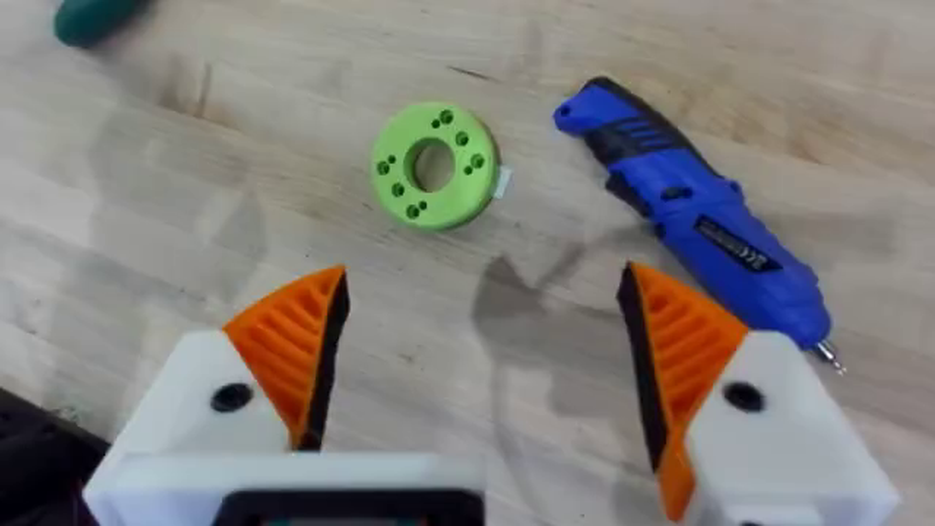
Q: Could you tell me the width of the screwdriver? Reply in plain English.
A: The physical width of the screwdriver comes out to 2.0 inches.
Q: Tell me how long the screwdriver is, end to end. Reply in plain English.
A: The real-world length of the screwdriver comes to approximately 8.9 inches.
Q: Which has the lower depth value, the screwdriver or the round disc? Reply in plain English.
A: Out of the screwdriver and the round disc, closest to the camera is the screwdriver.
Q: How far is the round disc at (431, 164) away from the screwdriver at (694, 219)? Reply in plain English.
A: The straight-line distance between the round disc and the screwdriver is 7.2 inches.
